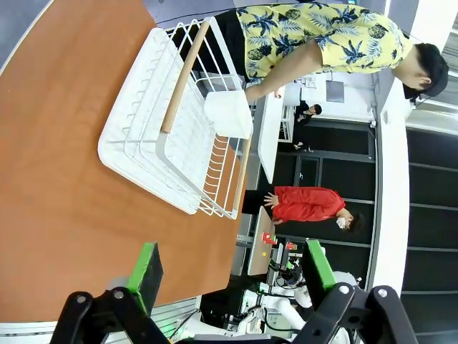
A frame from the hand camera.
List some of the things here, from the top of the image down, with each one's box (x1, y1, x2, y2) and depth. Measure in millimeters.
white dish rack: [98, 17, 251, 219]; 547 mm
white table: [255, 87, 285, 183]; 1665 mm
white table: [248, 206, 275, 275]; 2307 mm
red box: [263, 232, 277, 244]; 2361 mm

